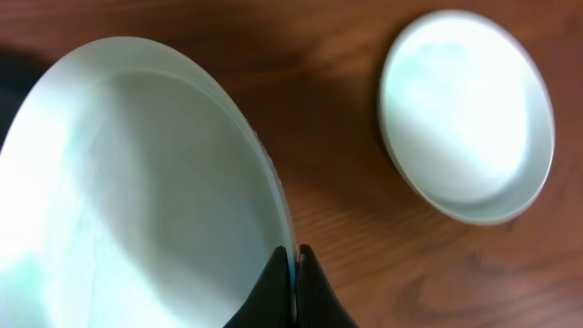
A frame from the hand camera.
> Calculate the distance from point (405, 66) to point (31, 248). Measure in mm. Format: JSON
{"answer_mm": 289}
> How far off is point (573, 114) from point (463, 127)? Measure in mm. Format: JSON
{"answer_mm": 160}
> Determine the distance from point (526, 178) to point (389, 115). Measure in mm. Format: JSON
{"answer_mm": 159}
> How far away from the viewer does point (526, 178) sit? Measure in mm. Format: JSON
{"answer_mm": 286}
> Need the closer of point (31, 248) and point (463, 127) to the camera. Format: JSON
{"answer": "point (31, 248)"}
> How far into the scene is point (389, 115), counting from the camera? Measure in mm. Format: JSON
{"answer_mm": 253}
